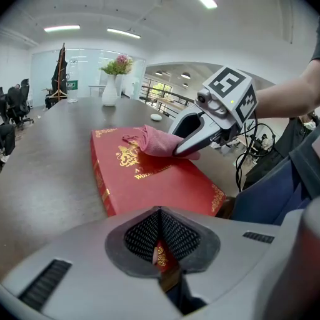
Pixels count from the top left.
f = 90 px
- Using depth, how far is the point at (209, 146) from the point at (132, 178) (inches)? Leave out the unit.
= 17.6
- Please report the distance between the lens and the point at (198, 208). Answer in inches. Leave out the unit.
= 4.7
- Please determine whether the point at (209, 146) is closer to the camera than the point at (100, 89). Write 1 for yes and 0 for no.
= 1
